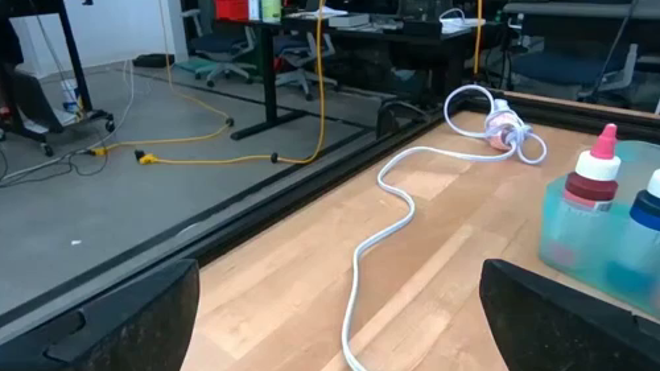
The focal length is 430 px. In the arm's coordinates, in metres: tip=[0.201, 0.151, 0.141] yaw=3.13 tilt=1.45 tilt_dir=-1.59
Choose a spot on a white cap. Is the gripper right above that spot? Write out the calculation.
White cap: pixel (598, 169)
Spot straight below the gripper: below the image
Offset right in the image ≈ 0.211 m
Offset up in the image ≈ 0.205 m
Image right, in the arm's axes = (cos(yaw), sin(yaw)) = (cos(3.13), sin(3.13)) = (-1.000, 0.012)
Image up, in the arm's axes = (-sin(yaw), cos(yaw)) = (-0.012, -1.000)
Move = offset right × image right + offset up × image up = 0.211 × (-1.000, 0.012) + 0.205 × (-0.012, -1.000) = (-0.213, -0.202) m
New position = tip + move = (0.201, 0.151) + (-0.213, -0.202) = (-0.012, -0.051) m
Distance to move = √((-0.213)² + (-0.202)²) = 0.294 m
Lined up (within 0.02 m)? 0.294 ≥ 0.02, so no
